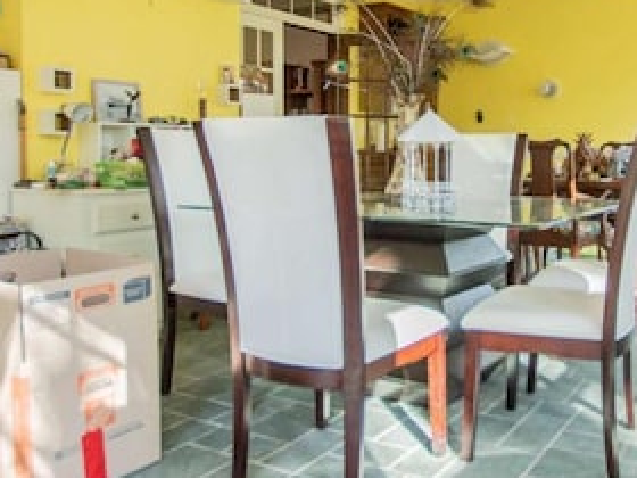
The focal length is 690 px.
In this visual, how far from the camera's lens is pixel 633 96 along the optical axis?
21.8ft

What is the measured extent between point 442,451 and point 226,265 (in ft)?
2.95

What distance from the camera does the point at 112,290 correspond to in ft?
7.06

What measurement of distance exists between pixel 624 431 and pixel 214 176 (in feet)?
5.26

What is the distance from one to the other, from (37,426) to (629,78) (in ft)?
21.1

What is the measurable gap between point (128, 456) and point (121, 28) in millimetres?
2830

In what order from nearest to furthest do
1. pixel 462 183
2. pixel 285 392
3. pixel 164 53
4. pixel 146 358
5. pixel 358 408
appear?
pixel 358 408
pixel 146 358
pixel 285 392
pixel 462 183
pixel 164 53

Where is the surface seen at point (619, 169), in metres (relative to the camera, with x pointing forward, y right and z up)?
(5.56, 2.59, 0.59)

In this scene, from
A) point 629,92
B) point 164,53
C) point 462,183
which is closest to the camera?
point 462,183

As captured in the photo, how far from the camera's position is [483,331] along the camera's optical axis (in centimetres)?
214

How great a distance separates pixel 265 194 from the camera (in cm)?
188

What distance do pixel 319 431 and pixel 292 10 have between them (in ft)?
15.8

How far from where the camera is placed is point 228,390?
9.78 feet

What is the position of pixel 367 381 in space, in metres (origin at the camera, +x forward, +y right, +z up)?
(1.88, 0.14, -0.37)

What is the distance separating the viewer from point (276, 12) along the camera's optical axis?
20.4 feet

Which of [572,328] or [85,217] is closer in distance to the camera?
[572,328]

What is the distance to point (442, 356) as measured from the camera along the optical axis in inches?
85.1

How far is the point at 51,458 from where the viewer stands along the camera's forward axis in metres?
2.08

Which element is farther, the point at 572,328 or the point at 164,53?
the point at 164,53

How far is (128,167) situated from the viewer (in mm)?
4141

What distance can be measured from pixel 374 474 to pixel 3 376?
1.04 metres

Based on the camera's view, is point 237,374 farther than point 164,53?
No

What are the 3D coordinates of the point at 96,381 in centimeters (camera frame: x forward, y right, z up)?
(214, -59, -39)
